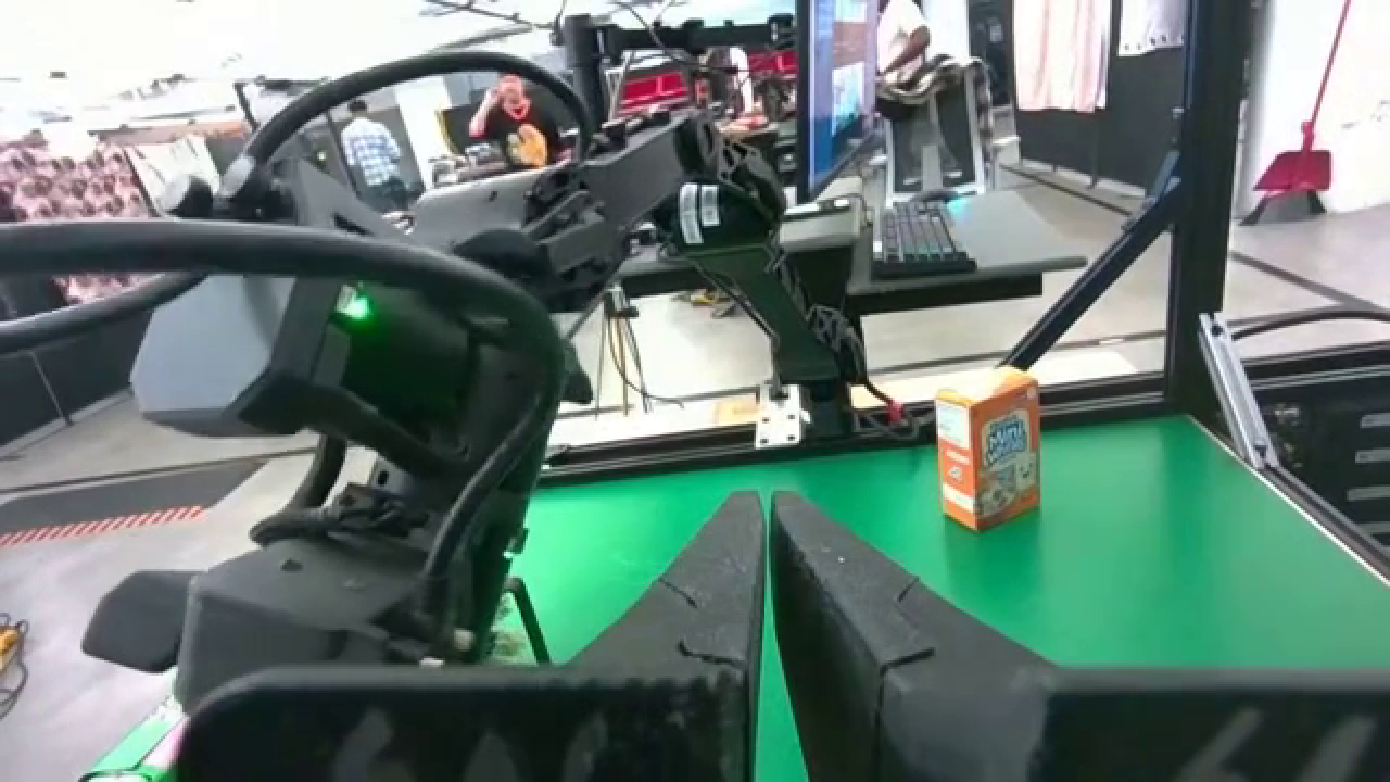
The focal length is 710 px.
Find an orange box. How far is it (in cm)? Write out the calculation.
Location: (987, 411)
Edges: (988, 376), (988, 528)
Size in the image = 528 − 376 = 152 px
True size ≈ 13.2 cm
Distance = focal length × true size / size in the image = 710 × 13.2 / 152 = 61.7 cm
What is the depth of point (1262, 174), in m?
3.740
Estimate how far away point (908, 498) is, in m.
0.670
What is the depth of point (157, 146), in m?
4.929
